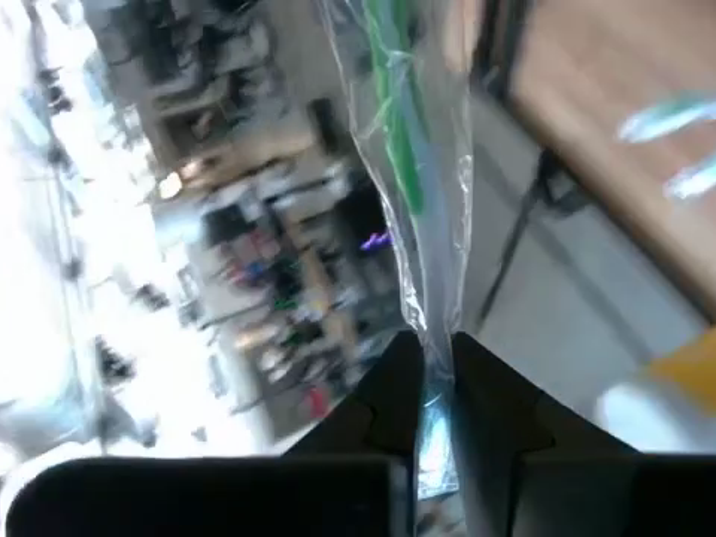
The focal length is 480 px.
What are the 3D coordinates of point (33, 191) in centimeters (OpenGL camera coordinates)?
(-256.9, 60.9, -402.6)

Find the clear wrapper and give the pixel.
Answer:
(433,391)

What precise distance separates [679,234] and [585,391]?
2441mm

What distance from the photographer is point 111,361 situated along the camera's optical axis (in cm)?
436.8

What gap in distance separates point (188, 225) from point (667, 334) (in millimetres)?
3861

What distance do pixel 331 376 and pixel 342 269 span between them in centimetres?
107.0

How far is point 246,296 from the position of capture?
464.7cm

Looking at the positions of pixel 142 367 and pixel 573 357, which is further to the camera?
pixel 142 367

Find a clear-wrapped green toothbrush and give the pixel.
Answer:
(402, 178)

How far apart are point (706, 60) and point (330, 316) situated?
441.4 cm

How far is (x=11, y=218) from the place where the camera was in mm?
3976

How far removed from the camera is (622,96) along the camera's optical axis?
0.528 meters

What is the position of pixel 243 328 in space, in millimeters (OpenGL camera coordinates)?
(-1066, -571, -4646)

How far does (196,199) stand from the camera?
4.464 meters

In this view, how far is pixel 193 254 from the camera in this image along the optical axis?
4513 millimetres

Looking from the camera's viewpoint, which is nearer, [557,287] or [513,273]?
[557,287]

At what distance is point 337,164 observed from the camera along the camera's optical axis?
15.434 ft

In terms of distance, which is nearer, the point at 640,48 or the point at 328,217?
the point at 640,48

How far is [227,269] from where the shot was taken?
4.596 m
